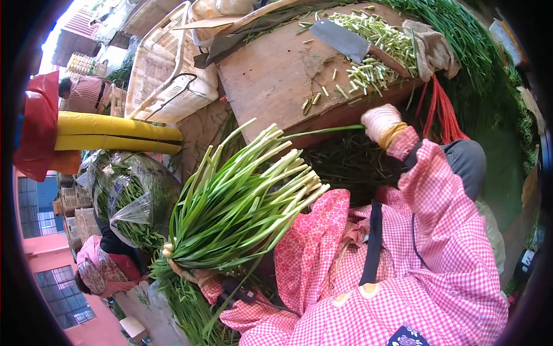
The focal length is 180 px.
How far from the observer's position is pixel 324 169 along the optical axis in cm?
62.9

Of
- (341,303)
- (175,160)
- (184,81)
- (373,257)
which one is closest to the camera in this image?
(341,303)

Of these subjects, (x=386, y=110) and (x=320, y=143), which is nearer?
(x=386, y=110)

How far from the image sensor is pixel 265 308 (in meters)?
0.290

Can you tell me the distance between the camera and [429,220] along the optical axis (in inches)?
8.71

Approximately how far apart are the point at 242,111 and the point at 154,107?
0.531 m

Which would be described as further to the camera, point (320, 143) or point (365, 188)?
point (320, 143)

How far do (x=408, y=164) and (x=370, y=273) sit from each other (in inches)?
7.87

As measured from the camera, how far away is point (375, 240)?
11.54 inches

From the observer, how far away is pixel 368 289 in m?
0.193

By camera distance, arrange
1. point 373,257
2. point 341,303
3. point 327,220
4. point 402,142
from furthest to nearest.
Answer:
point 327,220
point 373,257
point 402,142
point 341,303

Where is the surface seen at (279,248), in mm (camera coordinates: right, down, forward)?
(-5, 147, 328)

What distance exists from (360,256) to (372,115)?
273mm

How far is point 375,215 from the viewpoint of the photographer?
347mm

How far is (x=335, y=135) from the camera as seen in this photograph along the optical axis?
658 mm

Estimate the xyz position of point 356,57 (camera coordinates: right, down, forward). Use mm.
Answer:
(191, -298, 358)

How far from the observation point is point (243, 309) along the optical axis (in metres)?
0.266

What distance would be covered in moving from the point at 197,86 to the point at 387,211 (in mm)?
837

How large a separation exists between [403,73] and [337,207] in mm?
380

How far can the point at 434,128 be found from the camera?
46.4 centimetres

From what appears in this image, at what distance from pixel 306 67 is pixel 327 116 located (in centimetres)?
14.7

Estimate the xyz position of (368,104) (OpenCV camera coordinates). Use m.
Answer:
(0.226, -0.180, 0.397)

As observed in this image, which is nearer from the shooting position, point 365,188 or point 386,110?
point 386,110
